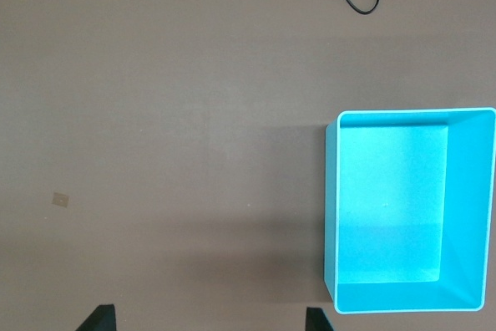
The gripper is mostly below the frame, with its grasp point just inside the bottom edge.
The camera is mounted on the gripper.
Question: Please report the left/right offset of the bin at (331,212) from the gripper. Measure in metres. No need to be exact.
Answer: 0.18 m to the right.

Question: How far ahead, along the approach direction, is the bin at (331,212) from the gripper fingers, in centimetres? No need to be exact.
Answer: 38 cm.

